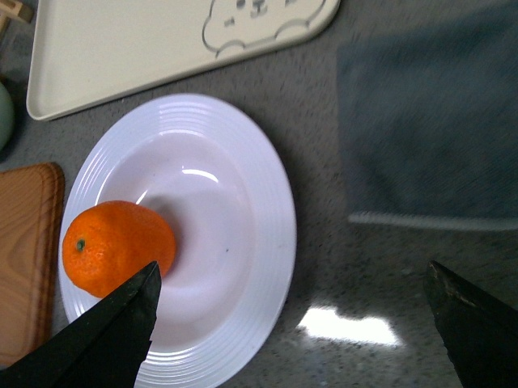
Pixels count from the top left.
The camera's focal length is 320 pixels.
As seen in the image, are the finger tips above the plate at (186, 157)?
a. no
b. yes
a
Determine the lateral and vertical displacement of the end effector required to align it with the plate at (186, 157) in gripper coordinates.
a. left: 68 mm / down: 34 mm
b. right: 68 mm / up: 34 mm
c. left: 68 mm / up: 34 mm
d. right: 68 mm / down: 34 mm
a
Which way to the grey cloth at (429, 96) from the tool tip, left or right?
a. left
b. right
b
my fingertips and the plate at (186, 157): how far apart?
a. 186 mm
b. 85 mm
a
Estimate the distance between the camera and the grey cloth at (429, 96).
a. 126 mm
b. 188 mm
b
